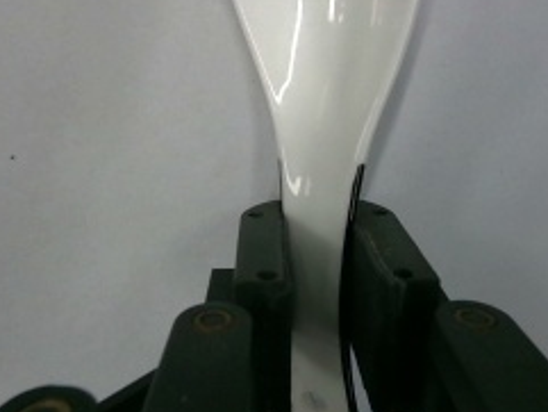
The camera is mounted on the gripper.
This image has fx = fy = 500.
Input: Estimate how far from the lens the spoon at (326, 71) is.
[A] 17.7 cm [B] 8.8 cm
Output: [B]
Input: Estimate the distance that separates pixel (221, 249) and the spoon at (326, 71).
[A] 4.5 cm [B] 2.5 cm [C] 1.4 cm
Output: [A]
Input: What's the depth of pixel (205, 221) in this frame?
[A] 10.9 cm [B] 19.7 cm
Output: [A]
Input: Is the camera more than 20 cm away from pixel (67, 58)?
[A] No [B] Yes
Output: [A]
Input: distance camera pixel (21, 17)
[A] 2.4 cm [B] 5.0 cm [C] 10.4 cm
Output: [C]
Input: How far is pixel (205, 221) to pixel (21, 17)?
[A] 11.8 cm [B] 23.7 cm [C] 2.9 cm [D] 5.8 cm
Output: [D]
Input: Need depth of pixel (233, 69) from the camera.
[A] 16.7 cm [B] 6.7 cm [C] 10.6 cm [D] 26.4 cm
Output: [C]
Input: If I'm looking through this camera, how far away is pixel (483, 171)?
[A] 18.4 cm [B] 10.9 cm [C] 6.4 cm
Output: [B]
